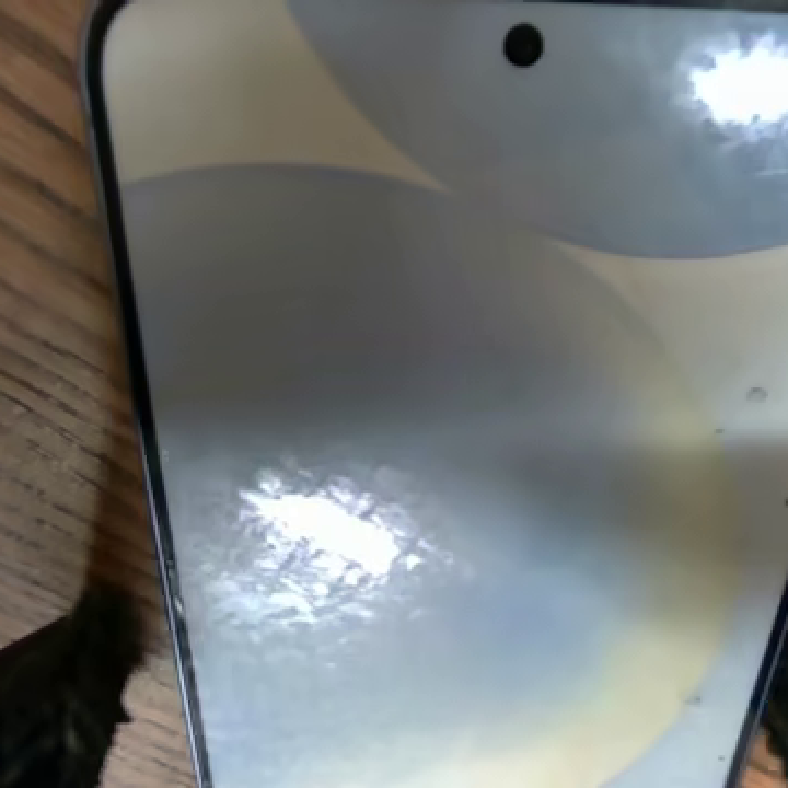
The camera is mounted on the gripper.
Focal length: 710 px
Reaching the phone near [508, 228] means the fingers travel 0 inches to the right, 2 inches up and 0 inches back.
